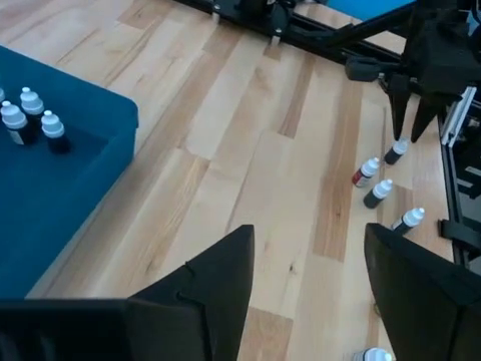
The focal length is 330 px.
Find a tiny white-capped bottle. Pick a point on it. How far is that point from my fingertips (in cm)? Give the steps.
Where the fingertips would meet: pixel (312, 240), depth ≈ 11.0 cm
Tiny white-capped bottle: pixel (21, 129), depth ≈ 31.8 cm
Ahead = object depth - fingertip depth = 31.8 - 11.0 = 20.8 cm
Right of the fingertips ≈ -26.9 cm
Down from the fingertips ≈ -7.2 cm
Total distance = √(ahead² + right² + down²) = √(20.8² + (-26.9)² + (-7.2)²) = 34.8 cm
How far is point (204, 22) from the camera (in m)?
0.536
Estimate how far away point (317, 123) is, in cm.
47.1
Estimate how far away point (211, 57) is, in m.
0.492
